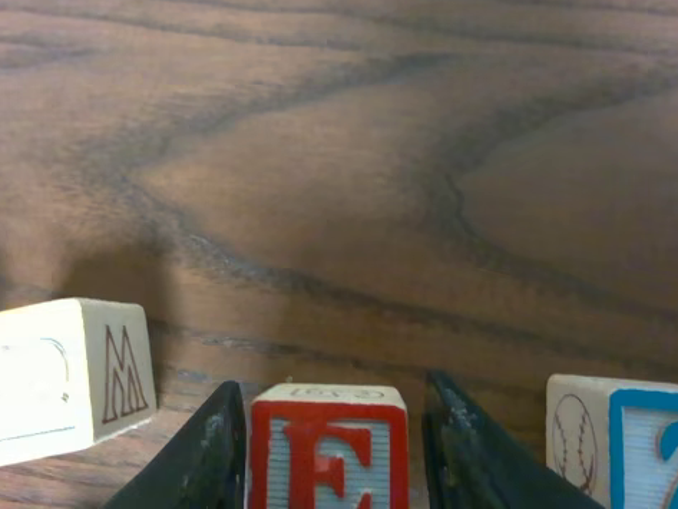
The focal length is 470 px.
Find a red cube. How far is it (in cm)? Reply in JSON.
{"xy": [328, 429], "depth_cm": 8.5}
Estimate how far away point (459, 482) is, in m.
0.076
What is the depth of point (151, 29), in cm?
14.2
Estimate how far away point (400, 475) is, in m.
0.083
